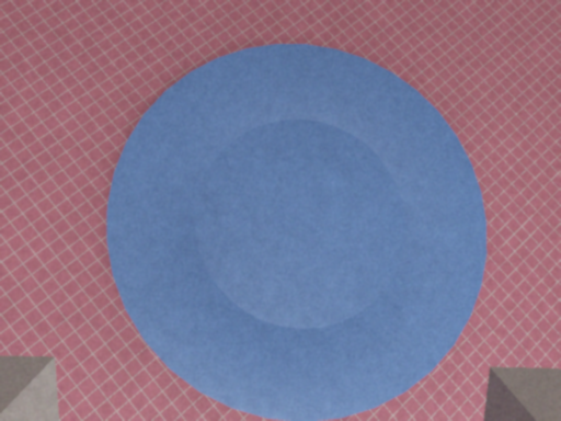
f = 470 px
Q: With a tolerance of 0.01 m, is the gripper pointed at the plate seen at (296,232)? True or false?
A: False
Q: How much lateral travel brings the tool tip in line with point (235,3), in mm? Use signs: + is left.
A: 32
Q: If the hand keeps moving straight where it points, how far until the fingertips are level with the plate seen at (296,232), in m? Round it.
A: 0.22
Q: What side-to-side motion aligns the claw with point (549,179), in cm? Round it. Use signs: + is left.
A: -20
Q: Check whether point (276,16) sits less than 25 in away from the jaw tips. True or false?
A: True
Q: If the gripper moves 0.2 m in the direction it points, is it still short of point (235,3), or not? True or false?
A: True
